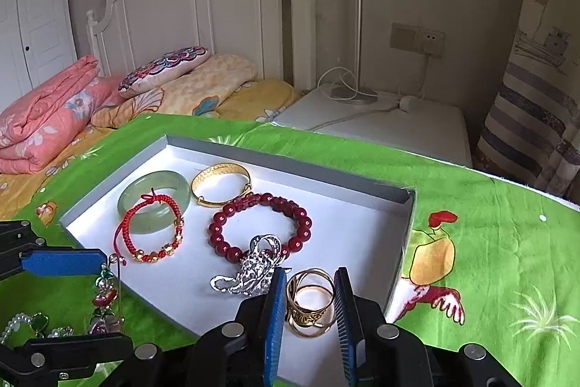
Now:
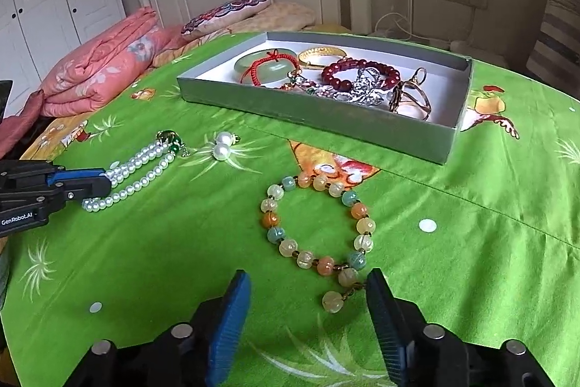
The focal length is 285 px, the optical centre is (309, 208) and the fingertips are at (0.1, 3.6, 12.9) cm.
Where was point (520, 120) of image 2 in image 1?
[472, 279]
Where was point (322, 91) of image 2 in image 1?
[204, 263]
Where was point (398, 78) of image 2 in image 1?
[308, 231]
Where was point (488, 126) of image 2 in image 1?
[422, 313]
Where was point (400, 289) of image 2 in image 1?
out of view
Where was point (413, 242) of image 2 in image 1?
out of view
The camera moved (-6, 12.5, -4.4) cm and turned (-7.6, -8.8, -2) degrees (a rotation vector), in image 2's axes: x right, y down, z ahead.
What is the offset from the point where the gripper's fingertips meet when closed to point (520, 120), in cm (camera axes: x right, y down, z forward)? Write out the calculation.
Match in image 1: (472, 279)
Lens distortion: too large to triangulate
Depth: about 21.7 cm
Right of the camera: about 21.2 cm
Down from the camera: about -8.9 cm
Offset = (right, down, depth) - fingertips = (21.2, -8.9, 21.7) - (0.1, 3.6, 12.9) = (21.1, -12.5, 8.8) cm
Between the fingers? no
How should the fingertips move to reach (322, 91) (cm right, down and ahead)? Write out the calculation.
Match in image 1: (204, 263)
Lens distortion: too large to triangulate
Depth: about 24.0 cm
Right of the camera: about 1.2 cm
Down from the camera: about -10.5 cm
Offset = (right, down, depth) - fingertips = (1.2, -10.5, 24.0) - (0.1, 3.6, 12.9) = (1.1, -14.1, 11.1) cm
Between the fingers? no
